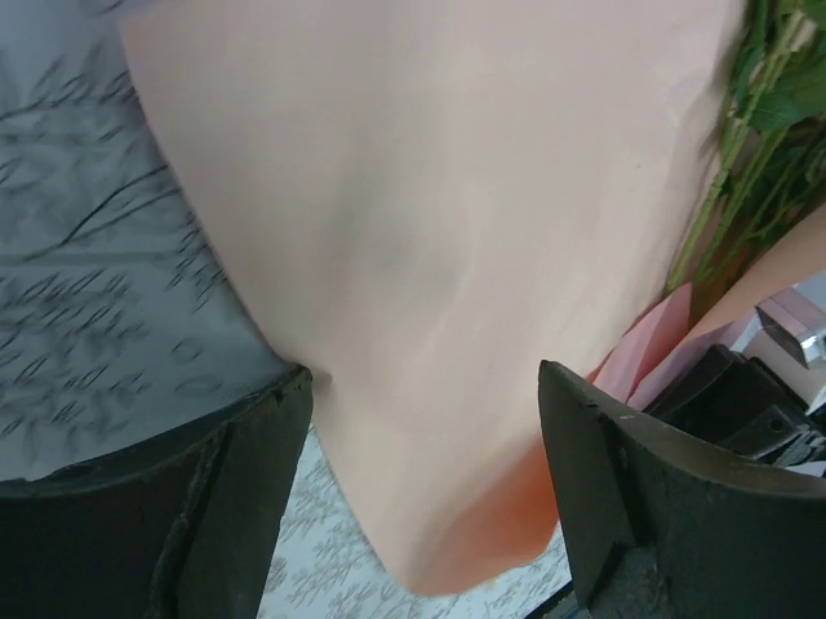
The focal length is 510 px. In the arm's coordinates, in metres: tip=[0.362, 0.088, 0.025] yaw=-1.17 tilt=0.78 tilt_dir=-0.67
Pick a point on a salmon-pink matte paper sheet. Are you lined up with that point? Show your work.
Salmon-pink matte paper sheet: pixel (443, 192)
Where the gripper would land if lowered vertically: (362, 341)
Error right in the image ≈ 0.034 m
Error up in the image ≈ 0.043 m
Image right, in the arm's axes = (cos(yaw), sin(yaw)) = (cos(-1.17), sin(-1.17)) = (0.390, -0.921)
Image up, in the arm's axes = (-sin(yaw), cos(yaw)) = (0.921, 0.390)
Move = error right × image right + error up × image up = 0.034 × (0.390, -0.921) + 0.043 × (0.921, 0.390) = (0.053, -0.015) m
Target = tip + move = (0.362, 0.088) + (0.053, -0.015) = (0.415, 0.073) m
Distance to move = √(0.053² + (-0.015)²) = 0.055 m
Lined up (within 0.02 m)? 0.055 ≥ 0.02, so no
